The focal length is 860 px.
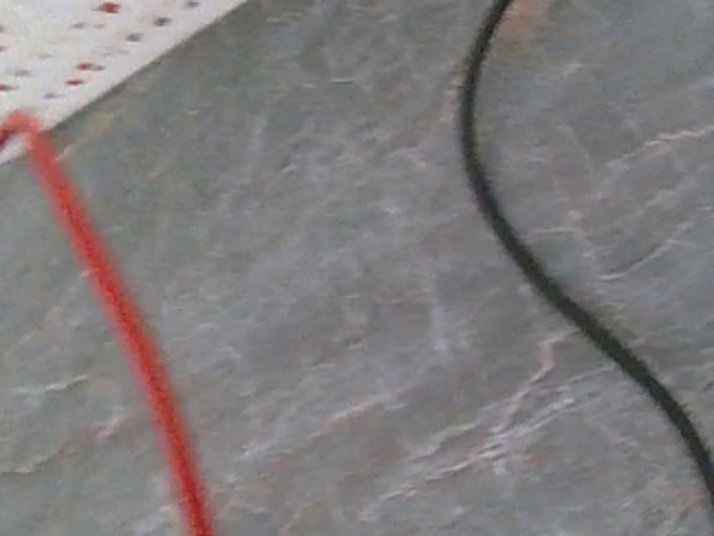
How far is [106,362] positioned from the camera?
0.840 ft

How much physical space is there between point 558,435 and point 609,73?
68 mm

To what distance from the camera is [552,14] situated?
174 millimetres

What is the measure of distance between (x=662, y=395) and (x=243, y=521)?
0.11 metres

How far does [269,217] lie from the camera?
22.1 centimetres

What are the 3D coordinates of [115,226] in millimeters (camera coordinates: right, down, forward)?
(-71, -12, 271)

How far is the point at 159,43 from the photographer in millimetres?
252

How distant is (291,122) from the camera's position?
223 millimetres

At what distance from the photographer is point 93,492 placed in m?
0.25

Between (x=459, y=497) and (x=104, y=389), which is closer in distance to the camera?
(x=459, y=497)

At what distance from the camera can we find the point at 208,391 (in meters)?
0.22

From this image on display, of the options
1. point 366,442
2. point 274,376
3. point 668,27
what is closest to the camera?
point 668,27

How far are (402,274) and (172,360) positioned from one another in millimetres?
79

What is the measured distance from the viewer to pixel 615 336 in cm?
14.5

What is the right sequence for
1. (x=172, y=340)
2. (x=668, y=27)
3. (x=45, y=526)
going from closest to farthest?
(x=668, y=27) < (x=172, y=340) < (x=45, y=526)

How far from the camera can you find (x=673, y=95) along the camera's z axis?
0.15 m

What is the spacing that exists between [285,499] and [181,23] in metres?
0.13

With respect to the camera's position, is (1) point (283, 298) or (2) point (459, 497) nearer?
(2) point (459, 497)

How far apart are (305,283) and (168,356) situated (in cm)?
5.2

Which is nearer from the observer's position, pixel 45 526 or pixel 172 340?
pixel 172 340

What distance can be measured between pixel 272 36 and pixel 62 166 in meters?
0.10

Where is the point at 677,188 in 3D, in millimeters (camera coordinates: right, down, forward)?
(55, -14, 145)

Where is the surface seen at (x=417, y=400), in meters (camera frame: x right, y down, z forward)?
(0.012, 0.027, 0.173)
